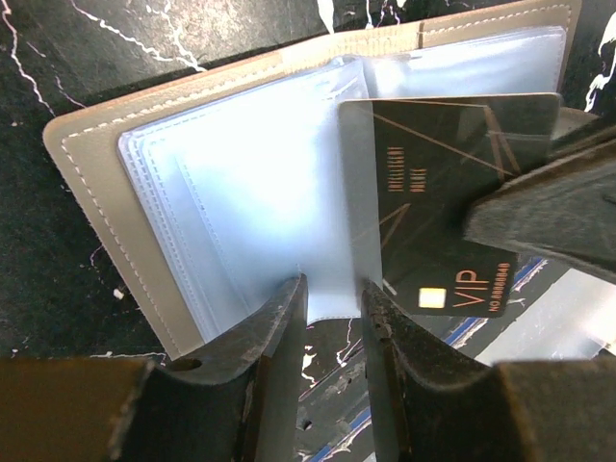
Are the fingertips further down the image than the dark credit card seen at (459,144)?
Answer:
Yes.
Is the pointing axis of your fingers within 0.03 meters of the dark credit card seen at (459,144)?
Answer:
no
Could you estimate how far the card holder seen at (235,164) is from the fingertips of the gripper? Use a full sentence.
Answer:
Measured from the fingertips, the card holder seen at (235,164) is 5.8 centimeters away.
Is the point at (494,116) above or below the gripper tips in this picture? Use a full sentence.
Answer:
In the picture, the point at (494,116) is above the gripper tips.
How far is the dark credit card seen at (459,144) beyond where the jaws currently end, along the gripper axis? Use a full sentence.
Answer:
Looking down the gripper's axis, the fingertips are behind the dark credit card seen at (459,144) by 0.8 centimeters.
